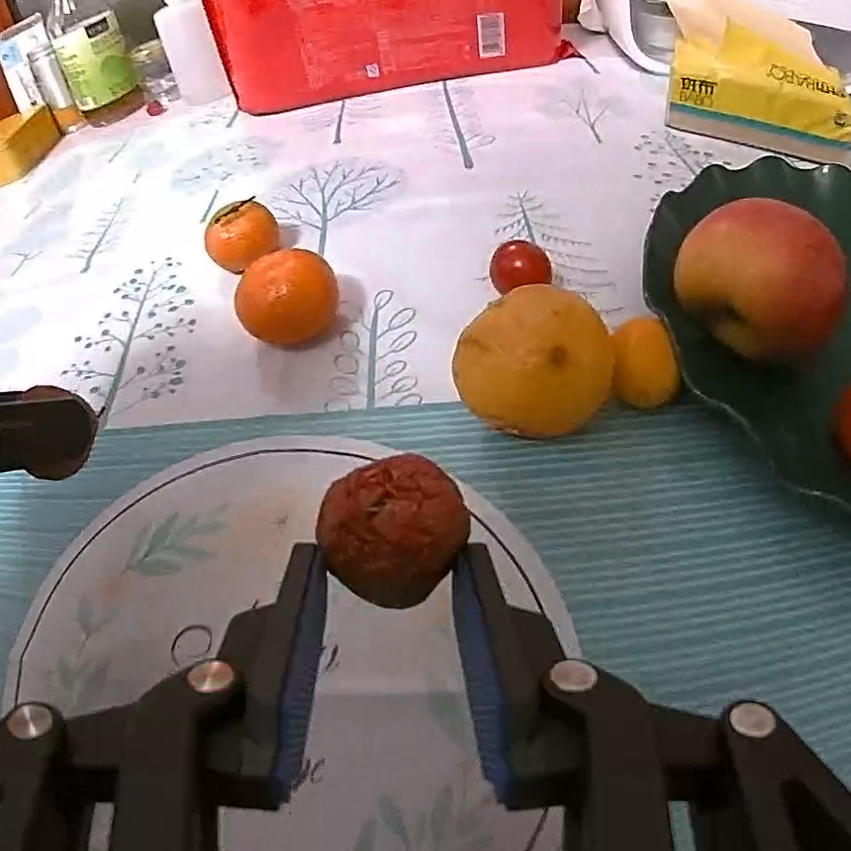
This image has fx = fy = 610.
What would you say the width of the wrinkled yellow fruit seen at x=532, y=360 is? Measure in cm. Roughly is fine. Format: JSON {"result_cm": 5}
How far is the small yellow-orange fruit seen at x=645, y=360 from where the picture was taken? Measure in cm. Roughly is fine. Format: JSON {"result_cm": 20}
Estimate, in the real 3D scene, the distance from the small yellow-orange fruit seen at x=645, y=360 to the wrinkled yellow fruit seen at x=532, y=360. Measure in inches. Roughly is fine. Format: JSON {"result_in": 2}
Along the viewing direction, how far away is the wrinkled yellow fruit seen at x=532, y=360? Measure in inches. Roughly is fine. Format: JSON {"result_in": 7}
